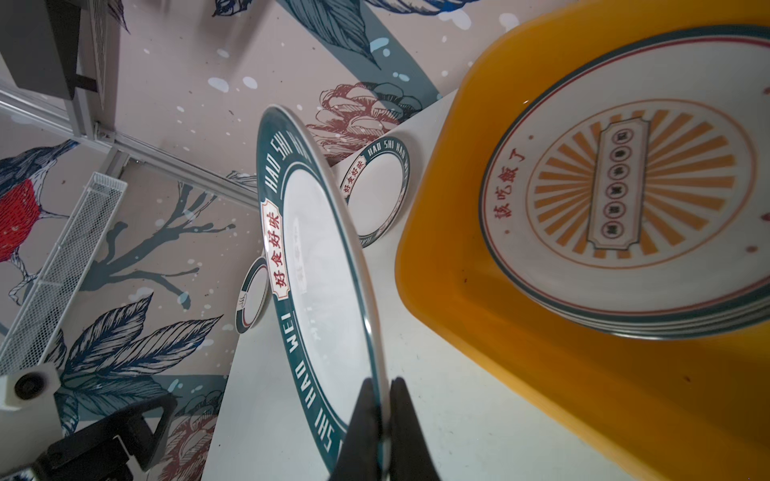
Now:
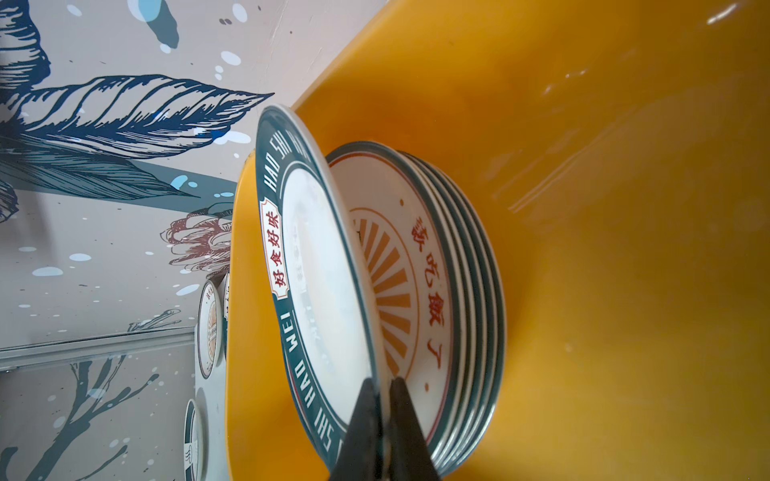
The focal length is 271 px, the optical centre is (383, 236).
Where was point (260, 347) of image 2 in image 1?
[438, 208]
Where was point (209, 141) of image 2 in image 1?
[436, 12]
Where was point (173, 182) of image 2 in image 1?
[374, 42]
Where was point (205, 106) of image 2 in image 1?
out of view
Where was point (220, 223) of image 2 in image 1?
[375, 105]
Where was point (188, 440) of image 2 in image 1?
[245, 289]
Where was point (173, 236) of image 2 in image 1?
[330, 100]
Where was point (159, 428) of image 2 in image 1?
[223, 268]
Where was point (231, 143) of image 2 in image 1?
[450, 24]
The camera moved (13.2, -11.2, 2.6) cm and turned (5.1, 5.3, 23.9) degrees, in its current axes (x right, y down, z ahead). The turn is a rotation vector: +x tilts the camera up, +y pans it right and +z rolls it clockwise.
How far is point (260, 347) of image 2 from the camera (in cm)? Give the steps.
Same point in image 1: (438, 208)
Lens distortion: small
With the camera's turn undone = (438, 208) rotated by (-5.1, -5.3, -23.9) degrees = (402, 217)
Shift in x = 402 − 260 = 142 px
Pixels from centre = 402 − 383 = 19 px
Depth = (focal length × move right − pixels from centre × move ahead) / shift = (271 × 13.2 − 19 × 2.6) / 142 = (3577.2 − 49.4) / 142 = 3527.8 / 142 = 24.8 cm
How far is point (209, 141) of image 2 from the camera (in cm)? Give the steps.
Same point in image 1: (436, 12)
Lens distortion: small, but non-square pixels can throw off triangulation
Depth by eye ≈ 30.9 cm
